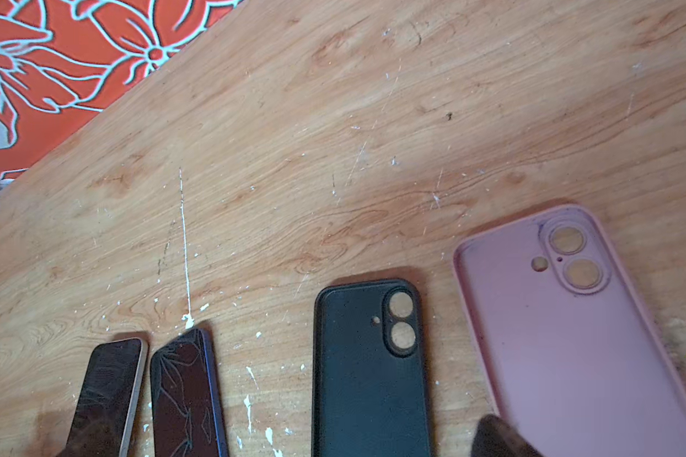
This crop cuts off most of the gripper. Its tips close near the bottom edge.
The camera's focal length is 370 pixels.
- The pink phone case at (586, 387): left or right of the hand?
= right
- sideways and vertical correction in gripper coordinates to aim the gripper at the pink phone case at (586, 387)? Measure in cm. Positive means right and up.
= [13.8, -5.5]
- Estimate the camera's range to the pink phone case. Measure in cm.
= 17.4
